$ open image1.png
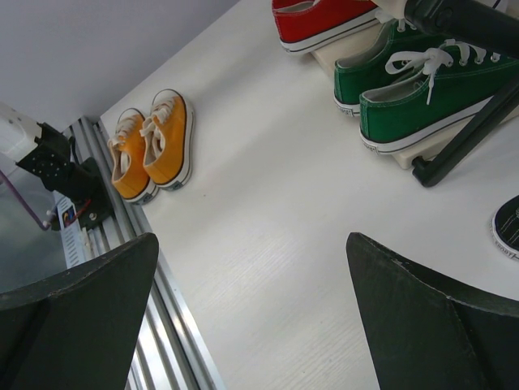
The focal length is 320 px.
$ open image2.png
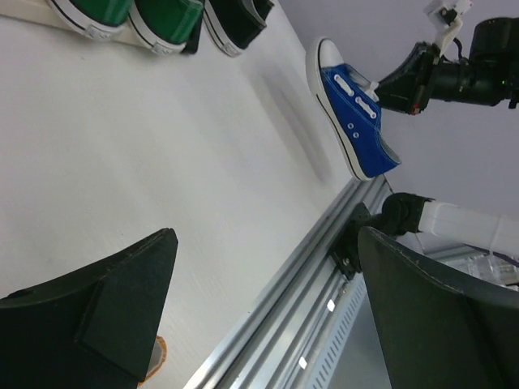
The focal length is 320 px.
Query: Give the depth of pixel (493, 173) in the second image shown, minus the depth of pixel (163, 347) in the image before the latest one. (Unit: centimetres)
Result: 32.3 centimetres
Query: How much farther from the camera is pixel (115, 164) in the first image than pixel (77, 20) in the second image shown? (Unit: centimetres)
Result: 26.9 centimetres
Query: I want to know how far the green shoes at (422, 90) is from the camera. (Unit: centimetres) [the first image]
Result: 33.7 centimetres
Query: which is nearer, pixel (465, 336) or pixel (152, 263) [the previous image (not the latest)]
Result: Pixel (465, 336)
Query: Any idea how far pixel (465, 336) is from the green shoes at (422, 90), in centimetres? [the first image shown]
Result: 33.4 centimetres
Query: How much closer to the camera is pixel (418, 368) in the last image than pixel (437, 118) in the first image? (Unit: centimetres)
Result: 26.2 centimetres
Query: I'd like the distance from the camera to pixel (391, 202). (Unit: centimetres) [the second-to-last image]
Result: 38.5 centimetres
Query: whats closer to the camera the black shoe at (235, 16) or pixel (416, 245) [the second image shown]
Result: The black shoe at (235, 16)
